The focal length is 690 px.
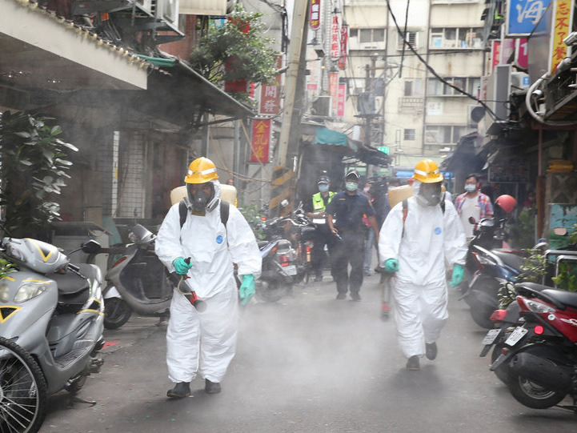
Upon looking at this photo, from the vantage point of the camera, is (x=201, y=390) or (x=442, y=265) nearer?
(x=201, y=390)

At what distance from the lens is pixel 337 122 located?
40.9m

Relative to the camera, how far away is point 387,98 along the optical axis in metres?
51.2

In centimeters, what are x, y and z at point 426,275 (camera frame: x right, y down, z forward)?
(134, 58, 669)

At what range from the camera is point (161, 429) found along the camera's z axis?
4.70 m

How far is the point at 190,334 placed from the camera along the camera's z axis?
5.54 m

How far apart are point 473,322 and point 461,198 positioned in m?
4.17

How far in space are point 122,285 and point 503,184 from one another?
1535cm

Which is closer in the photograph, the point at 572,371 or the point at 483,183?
the point at 572,371

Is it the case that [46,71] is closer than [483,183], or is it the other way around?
[46,71]

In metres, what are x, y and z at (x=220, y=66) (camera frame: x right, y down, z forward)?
(-1.53, -3.37, 15.47)

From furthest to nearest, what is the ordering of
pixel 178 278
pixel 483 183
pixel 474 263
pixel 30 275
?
pixel 483 183 > pixel 474 263 > pixel 178 278 > pixel 30 275

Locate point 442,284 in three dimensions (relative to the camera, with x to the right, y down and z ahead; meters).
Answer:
(1.51, 0.66, 6.70)

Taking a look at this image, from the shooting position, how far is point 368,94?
3759cm

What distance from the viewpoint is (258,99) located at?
21156 mm

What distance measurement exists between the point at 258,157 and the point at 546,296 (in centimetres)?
1382

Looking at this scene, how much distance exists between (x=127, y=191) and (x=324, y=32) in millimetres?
19299

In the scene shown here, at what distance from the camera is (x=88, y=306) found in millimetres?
5410

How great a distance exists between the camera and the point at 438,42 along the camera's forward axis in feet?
163

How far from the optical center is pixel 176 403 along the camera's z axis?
5320mm

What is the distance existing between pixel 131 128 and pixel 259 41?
3.74m

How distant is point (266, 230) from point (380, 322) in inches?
141

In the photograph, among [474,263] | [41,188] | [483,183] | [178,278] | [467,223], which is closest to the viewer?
[178,278]
